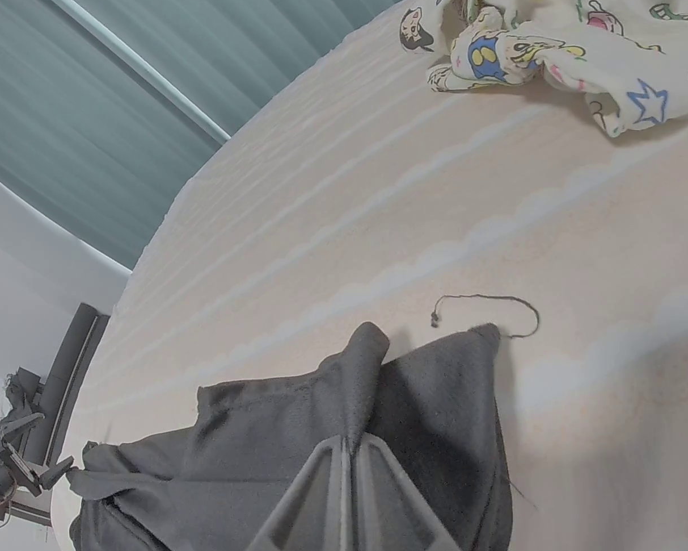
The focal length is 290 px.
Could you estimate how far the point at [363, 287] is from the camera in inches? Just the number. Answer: 6.8
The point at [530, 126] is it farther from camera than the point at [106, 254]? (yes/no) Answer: no
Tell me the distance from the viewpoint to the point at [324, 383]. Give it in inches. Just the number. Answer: 5.4
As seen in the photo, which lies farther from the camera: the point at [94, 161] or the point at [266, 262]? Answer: point at [94, 161]
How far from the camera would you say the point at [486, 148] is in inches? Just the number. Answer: 6.7
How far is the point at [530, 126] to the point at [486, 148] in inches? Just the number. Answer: 1.3
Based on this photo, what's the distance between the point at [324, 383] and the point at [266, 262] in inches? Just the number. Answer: 6.4
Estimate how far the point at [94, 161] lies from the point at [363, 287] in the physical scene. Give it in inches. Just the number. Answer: 88.1
